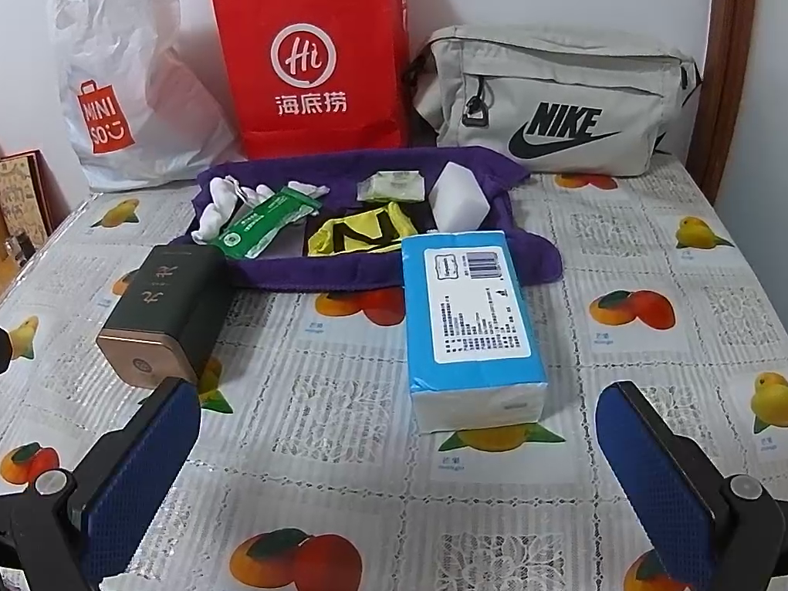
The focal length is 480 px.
Down or up in the picture: which way must the green wipes pack near <265, 224> go to end up at the dark green tin near <166, 313>?
down
To reach the white sponge block near <459, 197>, does the dark green tin near <166, 313> need to go left or right, judging by the image?
right
The dark green tin near <166, 313> doesn't move. Which way, right or left, does the blue tissue pack near <470, 324> need to travel in the image to reach it?
left
i need to know: does the green wipes pack near <265, 224> go farther from the camera or closer to the camera when it's moved to the blue tissue pack near <470, 324>?
closer
if the fingers only open to 1.8 inches, is the blue tissue pack near <470, 324> too wide for them? Return a boolean.
true
